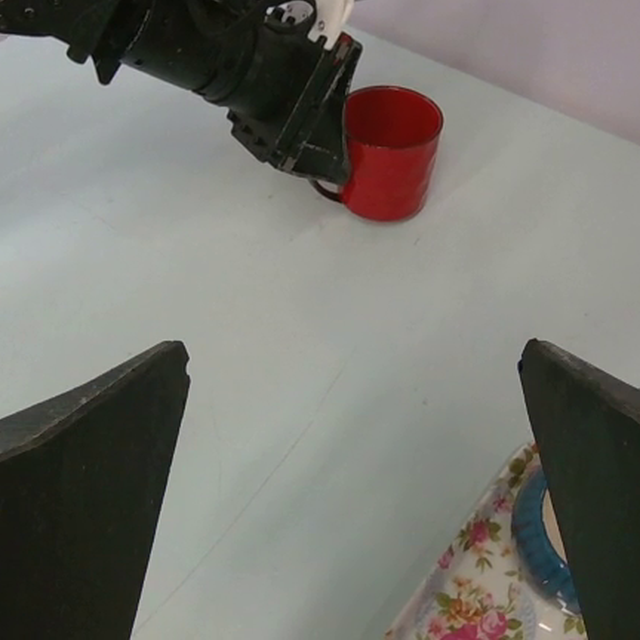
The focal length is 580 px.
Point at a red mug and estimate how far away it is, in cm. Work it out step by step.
Location: (391, 122)
Opposite edges: (366, 218), (405, 87)
Span in the image = √((405 - 366)² + (218 - 87)²) = 137 px
True span ≈ 11.6 cm
Depth = focal length × true span / span in the image = 580 × 11.6 / 137 = 49.1 cm
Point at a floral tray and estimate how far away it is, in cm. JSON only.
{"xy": [477, 596], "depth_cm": 34.4}
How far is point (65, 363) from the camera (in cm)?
45.9
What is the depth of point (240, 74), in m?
0.341
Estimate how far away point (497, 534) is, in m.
0.365
